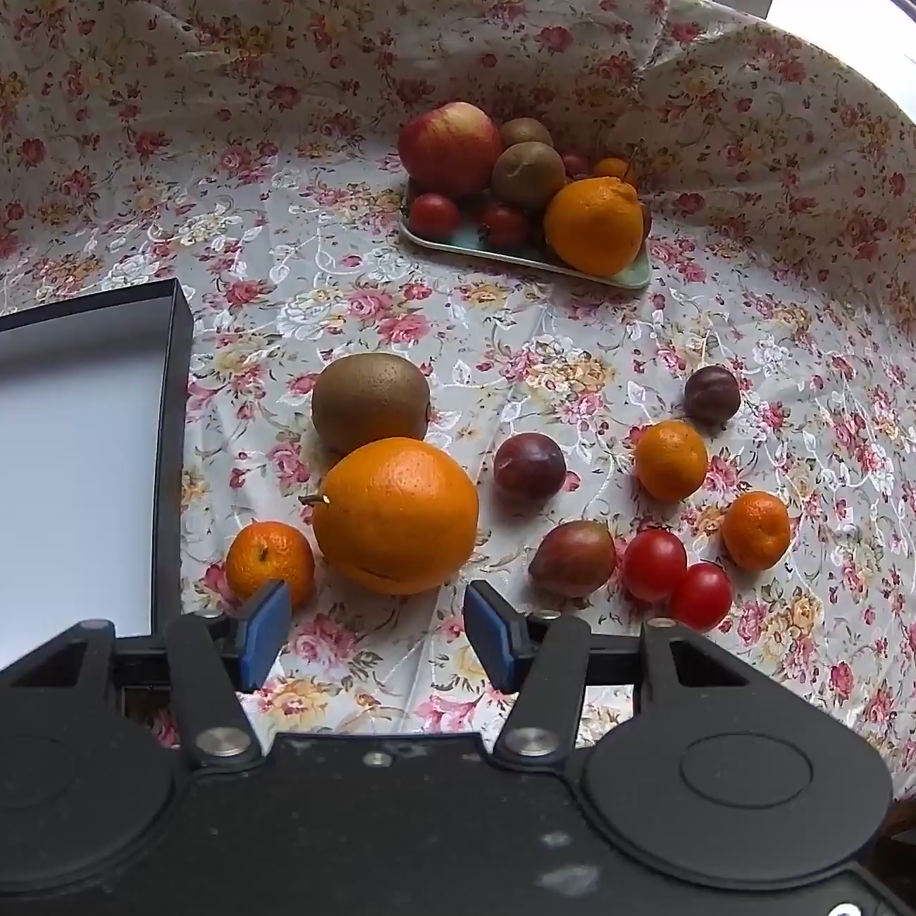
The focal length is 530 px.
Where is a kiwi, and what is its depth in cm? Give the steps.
Pixel: (370, 402)
Edge pixels: (311, 419), (429, 384)
Size in pixels = sqrt((429 - 311)^2 + (419 - 384)^2) = 123 px
Real size: about 5.8 cm
Depth = focal length * real size / size in pixels = 530 * 5.8 / 123 = 25.0 cm
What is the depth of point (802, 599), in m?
0.233
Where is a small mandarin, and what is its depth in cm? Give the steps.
Pixel: (270, 564)
Edge pixels: (224, 564), (314, 564)
Size in pixels = 314 - 224 = 90 px
Real size: about 4.0 cm
Depth = focal length * real size / size in pixels = 530 * 4.0 / 90 = 23.6 cm
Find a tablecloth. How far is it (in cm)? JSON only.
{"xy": [85, 177], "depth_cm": 35.0}
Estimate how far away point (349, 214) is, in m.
0.355
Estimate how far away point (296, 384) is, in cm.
28.9
